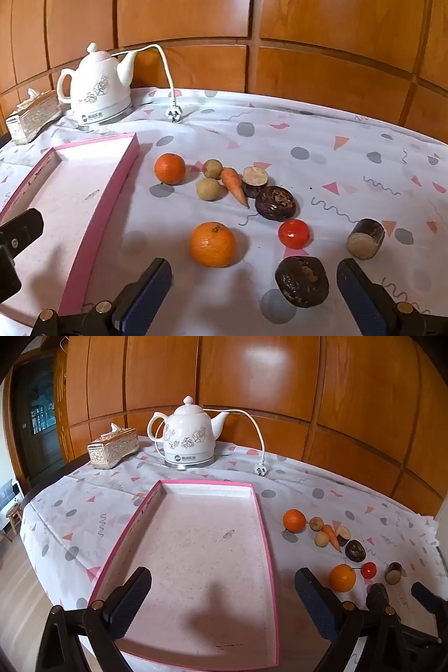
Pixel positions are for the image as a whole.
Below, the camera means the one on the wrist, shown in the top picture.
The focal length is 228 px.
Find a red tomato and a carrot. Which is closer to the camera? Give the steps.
Red tomato: pixel (295, 233), depth ≈ 20.6 cm
Carrot: pixel (234, 186), depth ≈ 26.1 cm
Depths: 20.6 < 26.1
Answer: red tomato
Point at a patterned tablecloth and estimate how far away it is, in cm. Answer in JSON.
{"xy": [387, 178], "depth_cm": 32.5}
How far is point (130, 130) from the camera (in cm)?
36.1
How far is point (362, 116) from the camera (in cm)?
44.6
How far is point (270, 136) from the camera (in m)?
0.369
